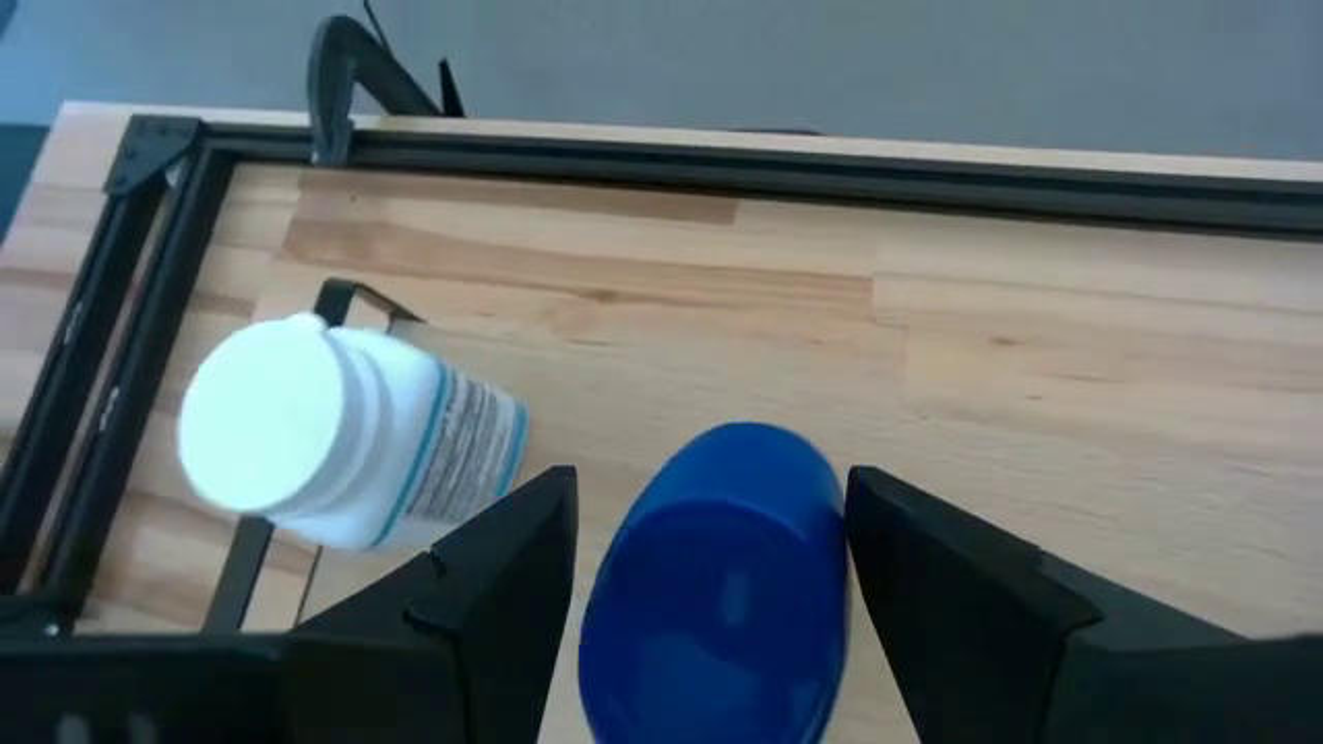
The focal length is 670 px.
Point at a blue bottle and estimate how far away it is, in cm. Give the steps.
Position in the image: (714, 618)
Edges: (596, 583), (844, 583)
Span in the image = 844 - 596 = 248 px
Actual span ≈ 3.4 cm
Depth = focal length · actual span / span in the image = 670 · 3.4 / 248 = 9.2 cm
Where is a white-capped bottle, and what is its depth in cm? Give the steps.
Position in the image: (346, 441)
Edges: (312, 538), (387, 334)
Span in the image = √((387 - 312)² + (538 - 334)²) = 217 px
Actual span ≈ 4.8 cm
Depth = focal length · actual span / span in the image = 670 · 4.8 / 217 = 14.8 cm
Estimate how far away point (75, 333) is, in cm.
43.0
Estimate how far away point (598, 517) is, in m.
0.347
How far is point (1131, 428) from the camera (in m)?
0.299
